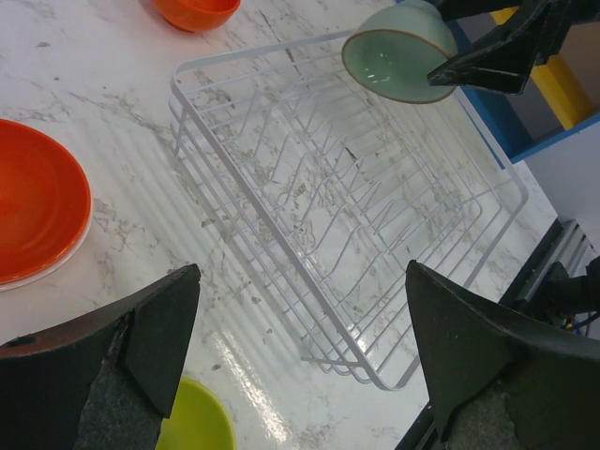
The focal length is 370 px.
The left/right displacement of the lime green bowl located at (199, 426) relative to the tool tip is 7.7 centimetres left.
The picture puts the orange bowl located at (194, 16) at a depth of 39.7 centimetres.
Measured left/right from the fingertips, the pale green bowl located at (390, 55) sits 8.9 centimetres right.
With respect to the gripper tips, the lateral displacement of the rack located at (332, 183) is 3.8 centimetres right.
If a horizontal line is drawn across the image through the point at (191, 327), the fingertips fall above it.
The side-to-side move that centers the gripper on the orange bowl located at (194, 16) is 11.9 centimetres left.
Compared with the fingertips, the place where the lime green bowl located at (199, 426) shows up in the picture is lower.
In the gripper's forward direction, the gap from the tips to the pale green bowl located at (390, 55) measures 29.2 centimetres.
